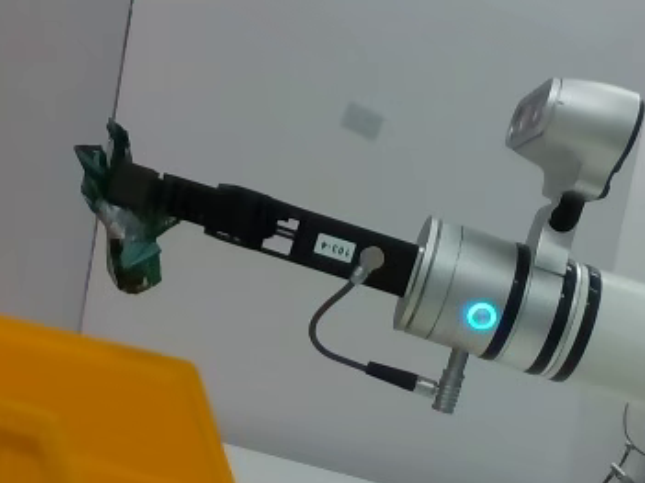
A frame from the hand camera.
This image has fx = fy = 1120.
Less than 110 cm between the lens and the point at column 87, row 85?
yes
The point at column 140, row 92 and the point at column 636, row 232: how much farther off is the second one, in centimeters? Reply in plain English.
Depth-wise, the point at column 636, row 232 exceeds the point at column 140, row 92 by 151.9 cm.
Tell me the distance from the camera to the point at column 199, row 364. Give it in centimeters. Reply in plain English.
The depth of the point at column 199, row 364 is 89.5 cm.
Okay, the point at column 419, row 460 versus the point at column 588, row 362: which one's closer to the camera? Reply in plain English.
Between the point at column 588, row 362 and the point at column 419, row 460, the nearer to the camera turns out to be the point at column 588, row 362.
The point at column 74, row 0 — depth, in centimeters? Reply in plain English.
From the lens, the point at column 74, row 0 is about 80.9 cm away.
